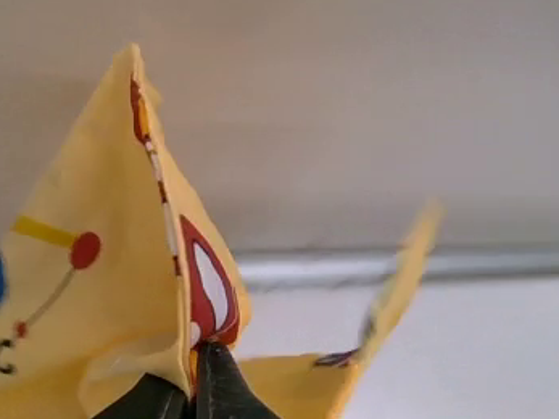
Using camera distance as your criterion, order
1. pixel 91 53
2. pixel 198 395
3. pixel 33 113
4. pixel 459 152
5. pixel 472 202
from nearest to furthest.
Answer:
pixel 198 395 → pixel 91 53 → pixel 33 113 → pixel 459 152 → pixel 472 202

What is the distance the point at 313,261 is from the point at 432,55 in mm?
231

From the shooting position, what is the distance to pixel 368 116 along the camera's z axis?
1.368ft

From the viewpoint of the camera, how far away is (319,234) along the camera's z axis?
53.1 centimetres

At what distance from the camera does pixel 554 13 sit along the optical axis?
37.6cm

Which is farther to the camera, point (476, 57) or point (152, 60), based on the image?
point (476, 57)

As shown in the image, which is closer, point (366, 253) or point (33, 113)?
point (33, 113)

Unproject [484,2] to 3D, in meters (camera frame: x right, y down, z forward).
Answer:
(0.106, -0.107, 0.356)

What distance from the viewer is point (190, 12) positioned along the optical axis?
315mm

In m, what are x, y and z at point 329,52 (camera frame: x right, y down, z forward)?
(0.026, -0.085, 0.361)

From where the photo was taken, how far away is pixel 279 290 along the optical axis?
54.3 centimetres

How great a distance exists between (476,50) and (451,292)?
0.271 metres

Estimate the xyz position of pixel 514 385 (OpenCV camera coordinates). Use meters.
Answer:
(0.206, 0.156, 0.558)

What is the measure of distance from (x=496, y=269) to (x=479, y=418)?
0.517 ft

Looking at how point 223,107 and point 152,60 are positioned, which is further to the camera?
point 223,107

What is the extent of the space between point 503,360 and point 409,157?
0.227 m

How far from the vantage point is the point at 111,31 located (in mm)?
314

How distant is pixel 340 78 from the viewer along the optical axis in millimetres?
380

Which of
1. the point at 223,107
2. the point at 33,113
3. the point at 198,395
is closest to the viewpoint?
the point at 198,395

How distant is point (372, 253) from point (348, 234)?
0.164ft

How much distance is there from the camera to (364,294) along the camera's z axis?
1.858ft

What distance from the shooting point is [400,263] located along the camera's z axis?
1.864 ft

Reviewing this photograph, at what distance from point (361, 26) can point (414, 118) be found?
97 mm
